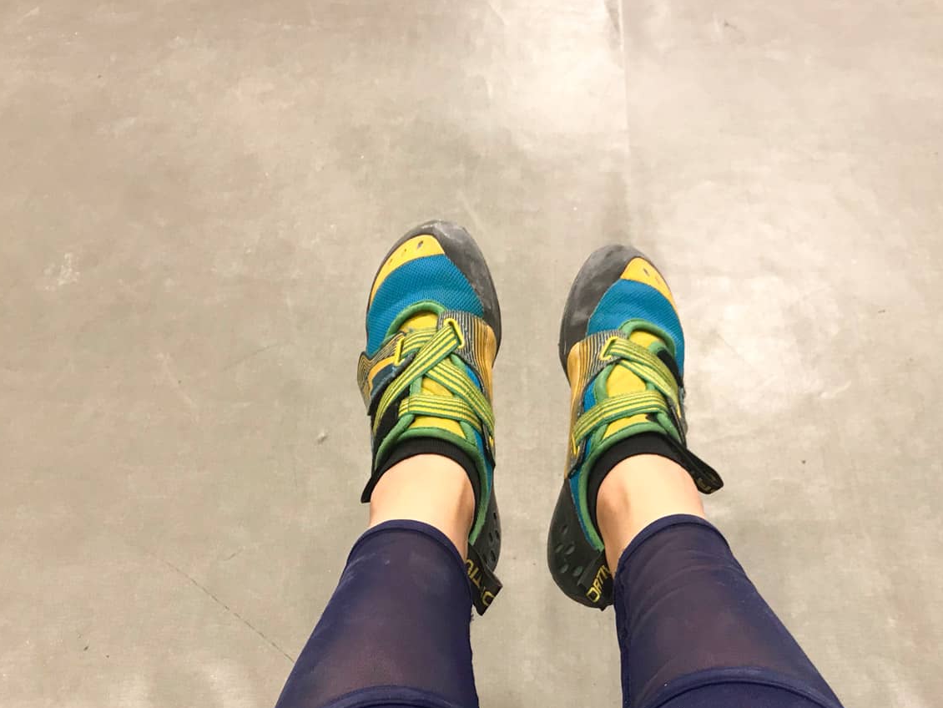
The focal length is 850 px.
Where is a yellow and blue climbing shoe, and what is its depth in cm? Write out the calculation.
Position in the image: (436, 371)
Opposite edges: (417, 227), (476, 609)
Size in the image = √((476 - 417)² + (609 - 227)²) = 387 px
Real size ≈ 22.0 cm
Distance from the camera = focal length × real size / size in the image = 850 × 22.0 / 387 = 48.3 cm
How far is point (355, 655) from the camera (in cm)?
33.2
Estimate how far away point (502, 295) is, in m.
0.54
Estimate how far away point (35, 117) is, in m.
0.58
